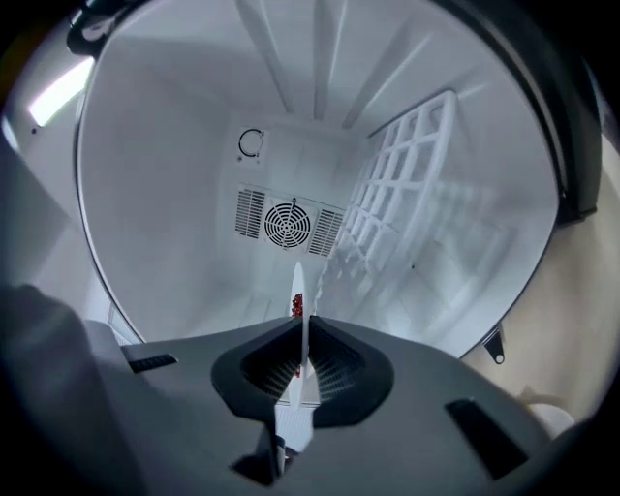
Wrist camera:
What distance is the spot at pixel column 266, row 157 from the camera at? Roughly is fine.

~210 mm

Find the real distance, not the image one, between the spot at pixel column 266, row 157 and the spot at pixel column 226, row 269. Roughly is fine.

~246 mm

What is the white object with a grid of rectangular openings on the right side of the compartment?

It looks like a white plastic rack or grid-style shelf.

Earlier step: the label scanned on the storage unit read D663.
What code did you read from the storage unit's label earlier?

The label read D663.

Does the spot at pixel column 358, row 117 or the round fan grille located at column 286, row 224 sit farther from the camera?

the round fan grille located at column 286, row 224

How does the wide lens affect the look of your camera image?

The image has strong fisheye distortion, with dark, rounded corners.

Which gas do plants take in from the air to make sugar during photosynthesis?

Plants take in carbon dioxide.

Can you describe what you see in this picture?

A wide-angle view shows my gripper holding a thin white item with red markings in front of a white, fridge-like compartment that has vents at the back and a grid-like rack on the right.

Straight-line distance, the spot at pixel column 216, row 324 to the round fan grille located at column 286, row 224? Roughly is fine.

~225 mm

